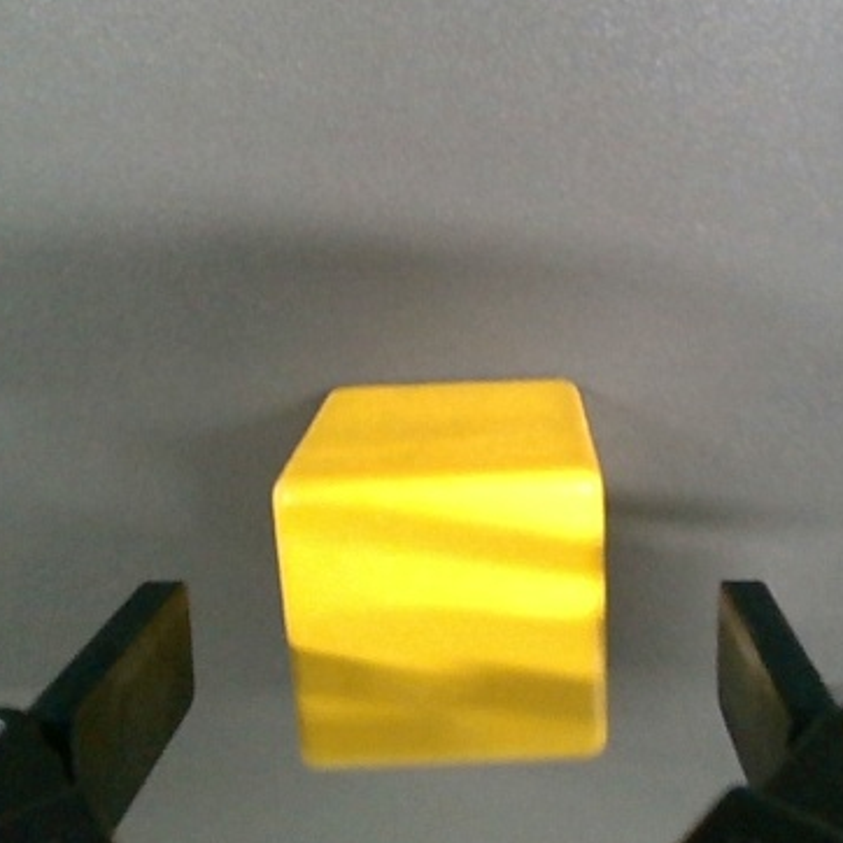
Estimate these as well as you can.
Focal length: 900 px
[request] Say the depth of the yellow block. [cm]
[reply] 13.3
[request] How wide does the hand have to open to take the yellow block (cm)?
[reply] 4.7
